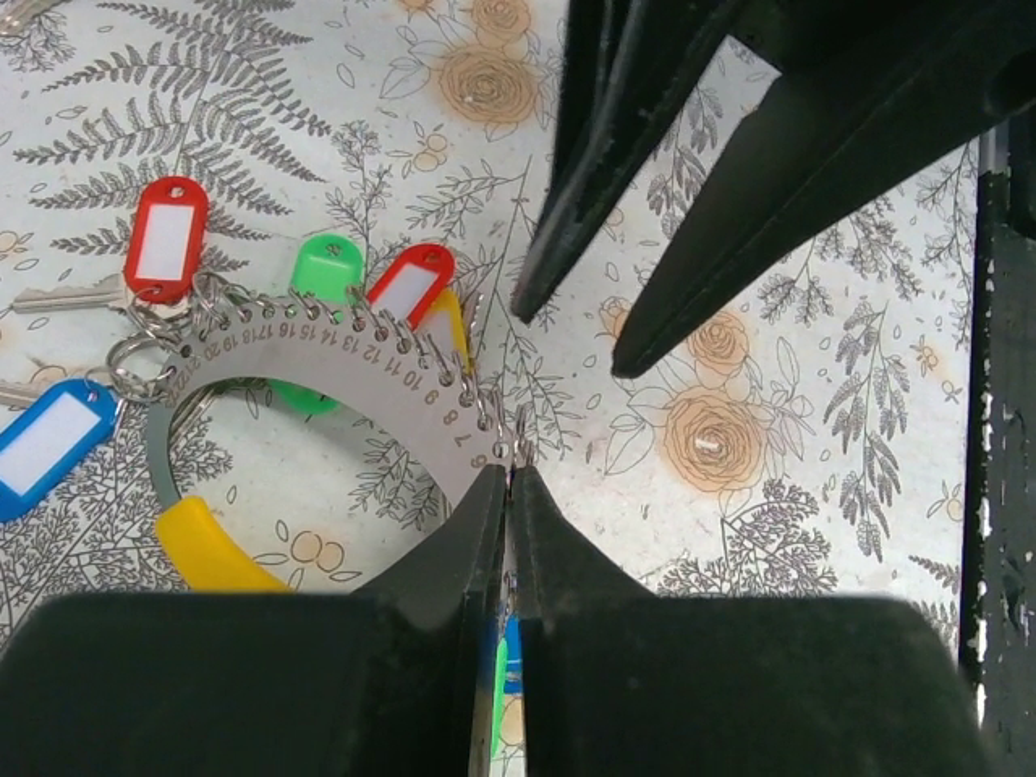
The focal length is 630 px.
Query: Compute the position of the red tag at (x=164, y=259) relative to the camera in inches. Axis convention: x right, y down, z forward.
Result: (-4.7, -1.8, 8.2)
